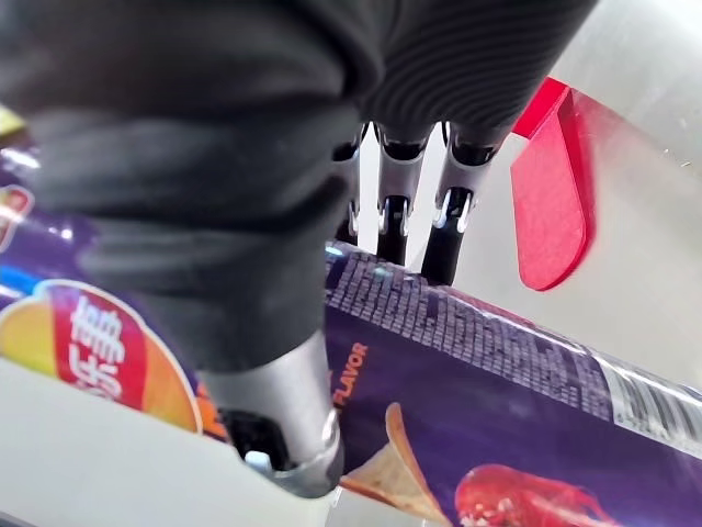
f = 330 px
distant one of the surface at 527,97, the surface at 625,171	the surface at 625,171
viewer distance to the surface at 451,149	12 centimeters
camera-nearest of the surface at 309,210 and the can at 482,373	the surface at 309,210
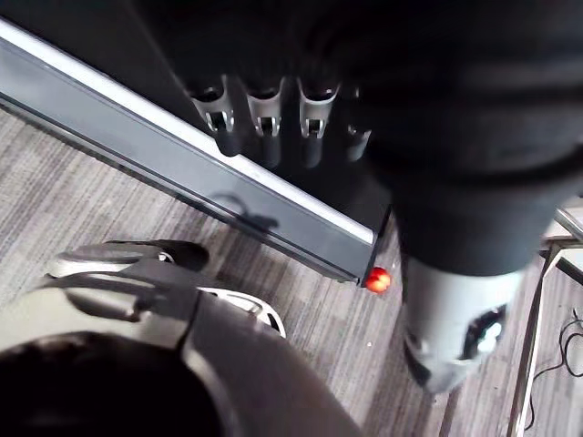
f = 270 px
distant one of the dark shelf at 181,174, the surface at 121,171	the surface at 121,171
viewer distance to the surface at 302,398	13 centimeters
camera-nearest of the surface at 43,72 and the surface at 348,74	the surface at 348,74
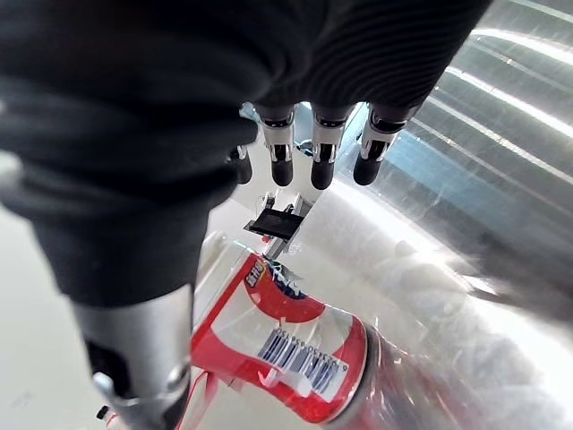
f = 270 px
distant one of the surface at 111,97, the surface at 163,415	the surface at 163,415
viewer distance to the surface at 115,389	7 centimeters
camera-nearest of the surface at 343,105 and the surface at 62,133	the surface at 62,133
